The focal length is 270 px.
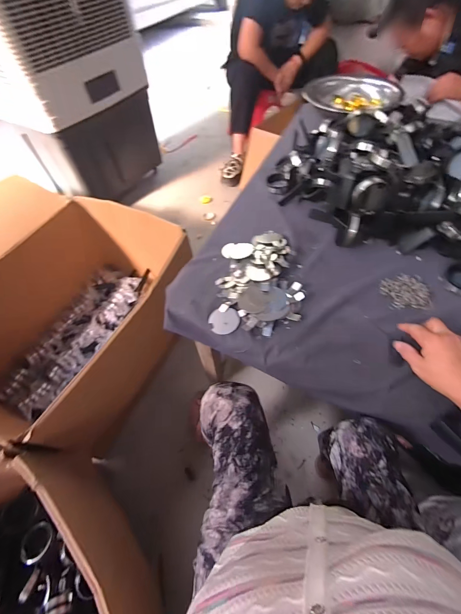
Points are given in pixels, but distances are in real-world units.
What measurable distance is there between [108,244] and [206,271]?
2.477ft

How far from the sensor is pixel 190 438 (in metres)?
0.839

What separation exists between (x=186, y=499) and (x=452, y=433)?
679 mm

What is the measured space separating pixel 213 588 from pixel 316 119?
44.46 inches

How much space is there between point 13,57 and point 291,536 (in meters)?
1.439

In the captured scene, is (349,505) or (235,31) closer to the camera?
(349,505)

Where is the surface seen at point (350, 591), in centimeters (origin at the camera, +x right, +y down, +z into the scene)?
(9.7, 23.0, 22.1)

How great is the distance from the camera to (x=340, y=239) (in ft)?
1.909

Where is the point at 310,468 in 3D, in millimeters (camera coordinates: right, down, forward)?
(229, 461, 780)

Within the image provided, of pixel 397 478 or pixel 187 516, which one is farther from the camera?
pixel 187 516

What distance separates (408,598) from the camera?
206mm

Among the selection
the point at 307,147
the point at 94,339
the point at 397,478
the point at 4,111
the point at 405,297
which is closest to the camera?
the point at 397,478

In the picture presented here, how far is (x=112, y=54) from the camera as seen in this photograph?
1092 mm

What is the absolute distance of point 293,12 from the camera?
1215 millimetres

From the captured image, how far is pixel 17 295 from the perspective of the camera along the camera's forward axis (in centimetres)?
87.3

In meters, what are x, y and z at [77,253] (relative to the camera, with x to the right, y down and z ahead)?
(-0.586, -0.205, 1.050)

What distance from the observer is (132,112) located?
1265mm

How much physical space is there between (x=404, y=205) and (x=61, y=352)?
3.517 ft

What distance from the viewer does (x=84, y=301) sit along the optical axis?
1082 millimetres

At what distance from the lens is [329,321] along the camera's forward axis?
1.584 ft

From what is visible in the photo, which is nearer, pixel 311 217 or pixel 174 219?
pixel 311 217

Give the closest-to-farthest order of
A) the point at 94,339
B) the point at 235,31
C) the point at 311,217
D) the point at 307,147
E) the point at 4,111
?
the point at 311,217
the point at 307,147
the point at 94,339
the point at 4,111
the point at 235,31

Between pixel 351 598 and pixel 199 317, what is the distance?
15.73 inches
